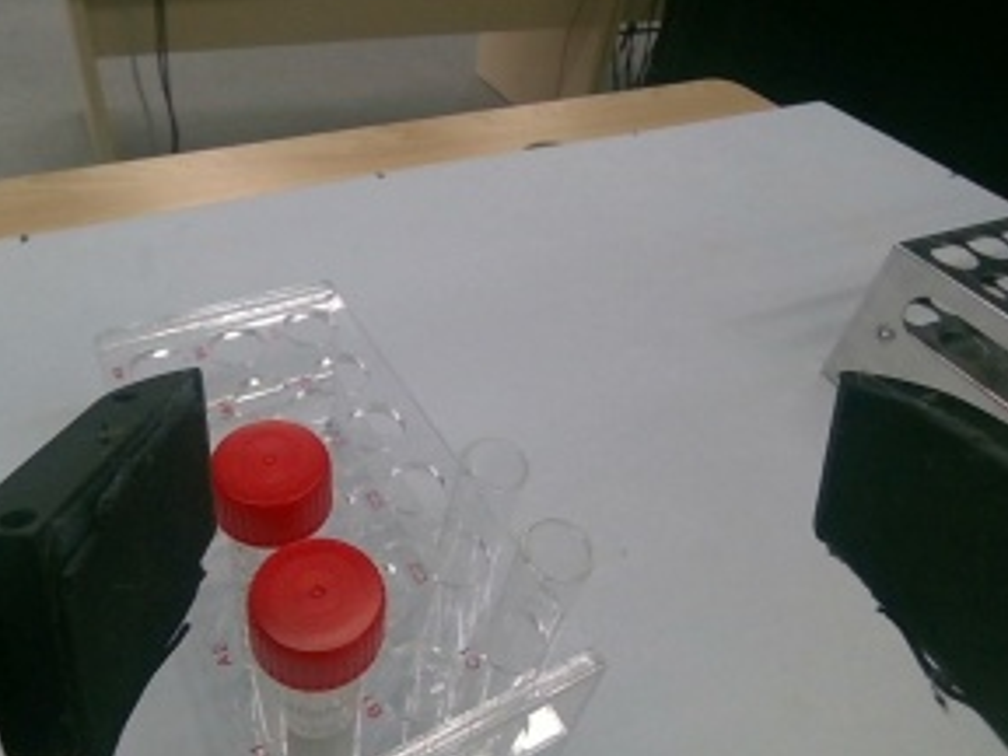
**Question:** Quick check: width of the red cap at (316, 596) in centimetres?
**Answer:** 1.9 centimetres

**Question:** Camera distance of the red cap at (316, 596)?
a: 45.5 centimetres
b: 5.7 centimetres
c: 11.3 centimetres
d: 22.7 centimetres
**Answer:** c

